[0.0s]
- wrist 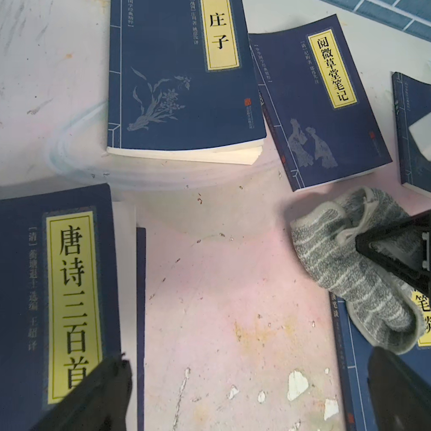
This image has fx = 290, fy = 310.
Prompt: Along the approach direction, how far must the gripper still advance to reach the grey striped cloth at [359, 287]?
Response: 123 mm in the pointing direction.

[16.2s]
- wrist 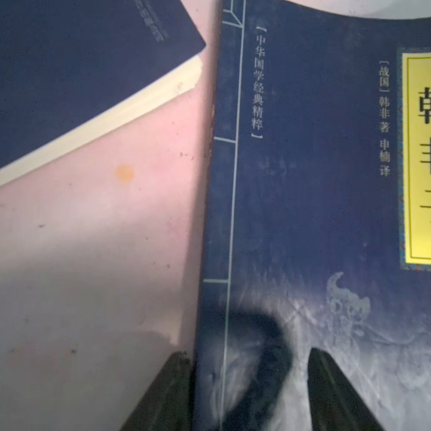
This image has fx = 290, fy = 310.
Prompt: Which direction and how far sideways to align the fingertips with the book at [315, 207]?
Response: Best guess: 26 mm right.

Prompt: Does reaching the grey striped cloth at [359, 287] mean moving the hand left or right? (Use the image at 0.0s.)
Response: Right for the grey striped cloth at [359, 287].

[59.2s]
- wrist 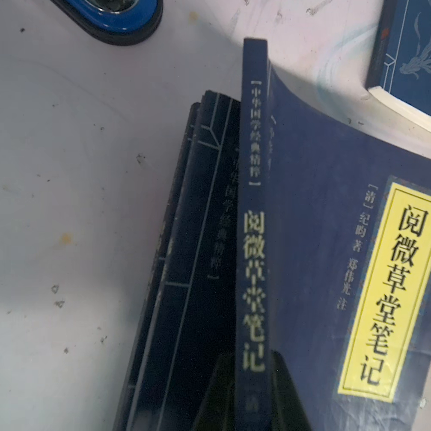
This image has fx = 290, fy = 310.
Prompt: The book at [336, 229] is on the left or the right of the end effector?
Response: Pretty sure it's right.

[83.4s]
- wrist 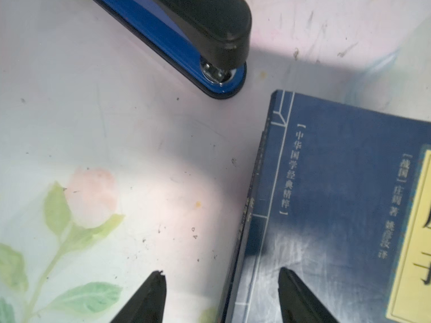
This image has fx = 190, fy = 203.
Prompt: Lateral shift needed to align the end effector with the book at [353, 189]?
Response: Something like 75 mm right.

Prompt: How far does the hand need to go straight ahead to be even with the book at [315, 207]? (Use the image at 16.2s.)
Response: About 38 mm.

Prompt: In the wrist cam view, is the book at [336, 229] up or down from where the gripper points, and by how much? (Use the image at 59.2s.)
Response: You need 21 mm up.

